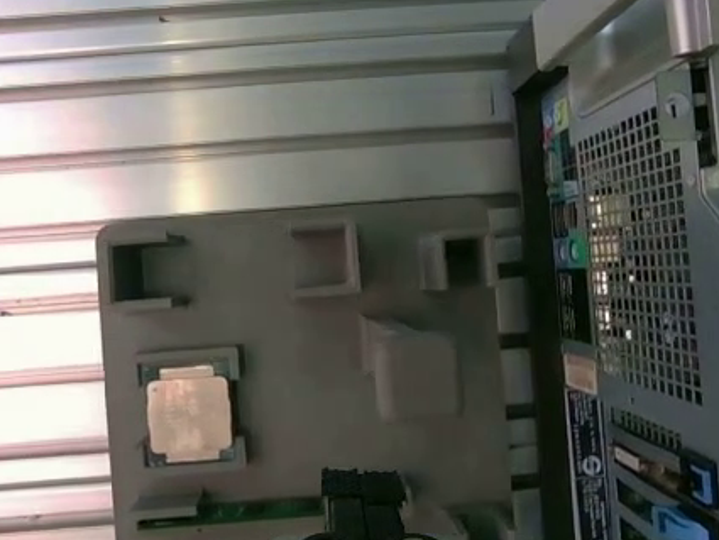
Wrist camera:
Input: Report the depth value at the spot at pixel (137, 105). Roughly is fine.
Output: 0.37 m
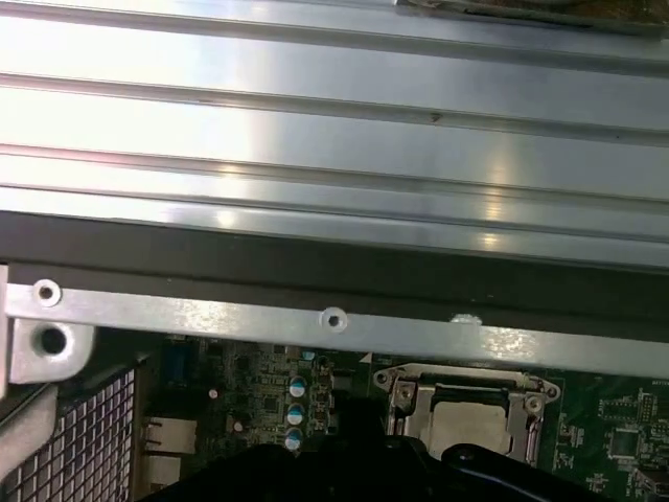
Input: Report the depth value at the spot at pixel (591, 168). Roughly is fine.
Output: 0.24 m
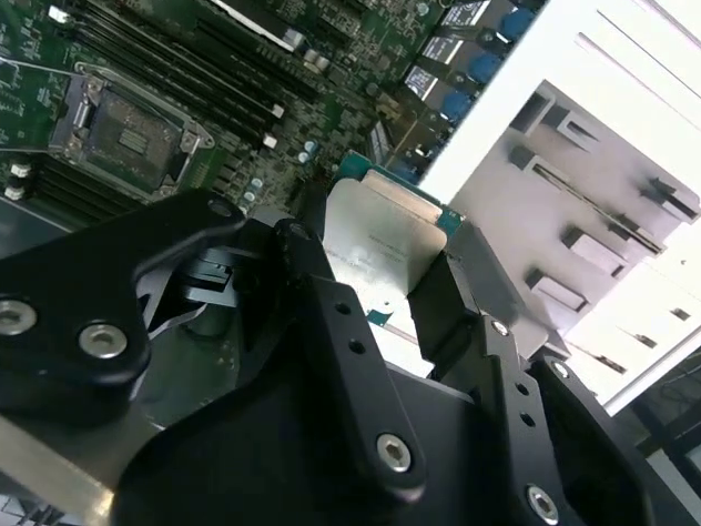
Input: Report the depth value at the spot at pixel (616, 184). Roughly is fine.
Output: 0.35 m
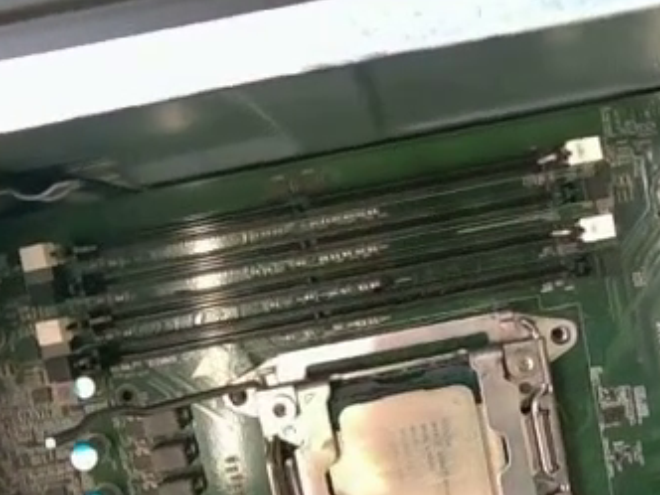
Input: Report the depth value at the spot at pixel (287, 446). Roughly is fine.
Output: 0.23 m
